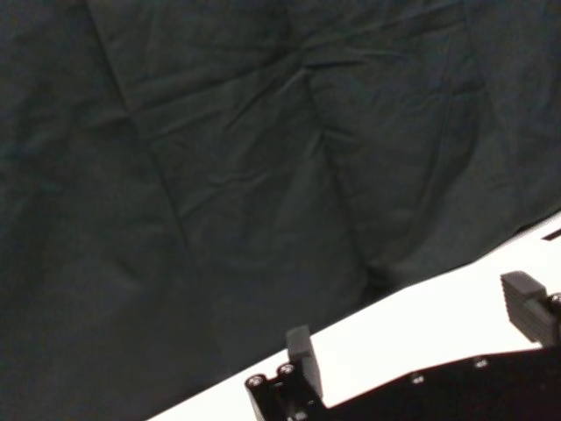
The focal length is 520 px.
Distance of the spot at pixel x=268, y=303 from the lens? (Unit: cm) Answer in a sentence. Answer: Seen from the camera, the spot at pixel x=268, y=303 lies at a depth of 51.5 centimetres.
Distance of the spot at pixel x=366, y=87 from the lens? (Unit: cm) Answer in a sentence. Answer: Seen from the camera, the spot at pixel x=366, y=87 lies at a depth of 51.6 centimetres.
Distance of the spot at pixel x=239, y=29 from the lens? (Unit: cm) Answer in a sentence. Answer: Seen from the camera, the spot at pixel x=239, y=29 lies at a depth of 46.3 centimetres.
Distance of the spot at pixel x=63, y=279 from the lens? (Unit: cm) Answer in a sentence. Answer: Seen from the camera, the spot at pixel x=63, y=279 lies at a depth of 43.2 centimetres.
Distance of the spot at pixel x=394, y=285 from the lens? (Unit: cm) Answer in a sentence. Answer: Seen from the camera, the spot at pixel x=394, y=285 lies at a depth of 57.4 centimetres.
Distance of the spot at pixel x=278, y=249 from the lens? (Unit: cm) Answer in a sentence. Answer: Seen from the camera, the spot at pixel x=278, y=249 lies at a depth of 51.0 centimetres.
